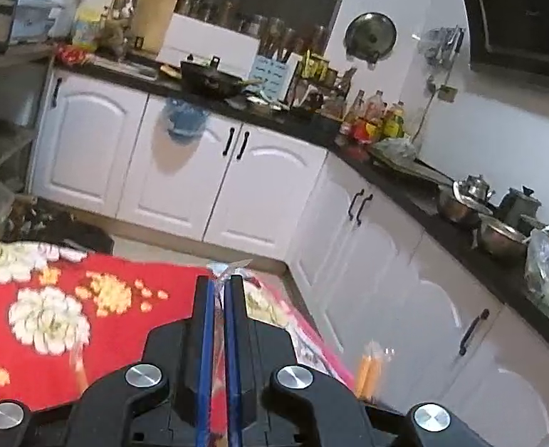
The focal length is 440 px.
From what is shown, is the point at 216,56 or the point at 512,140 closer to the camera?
the point at 512,140

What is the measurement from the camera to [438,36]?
214.0cm

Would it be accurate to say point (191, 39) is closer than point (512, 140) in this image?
No

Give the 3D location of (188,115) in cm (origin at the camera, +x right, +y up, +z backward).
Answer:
(-33.1, 41.7, -165.0)

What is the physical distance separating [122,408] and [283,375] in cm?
3.2

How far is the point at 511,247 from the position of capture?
0.942 meters

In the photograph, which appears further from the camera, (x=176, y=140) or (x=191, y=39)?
(x=191, y=39)

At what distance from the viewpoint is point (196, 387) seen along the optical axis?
80 mm

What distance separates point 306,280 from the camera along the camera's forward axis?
1893 millimetres

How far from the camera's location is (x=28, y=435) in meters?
0.061

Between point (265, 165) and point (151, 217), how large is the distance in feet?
1.823

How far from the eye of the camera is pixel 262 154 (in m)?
1.871

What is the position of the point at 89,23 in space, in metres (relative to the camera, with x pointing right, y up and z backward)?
(-0.891, 0.978, -1.854)

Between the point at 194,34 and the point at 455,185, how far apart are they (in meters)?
1.528

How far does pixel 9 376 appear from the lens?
39.1 cm

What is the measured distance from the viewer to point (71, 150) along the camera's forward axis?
1.679m

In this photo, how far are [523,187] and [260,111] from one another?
1.142 m
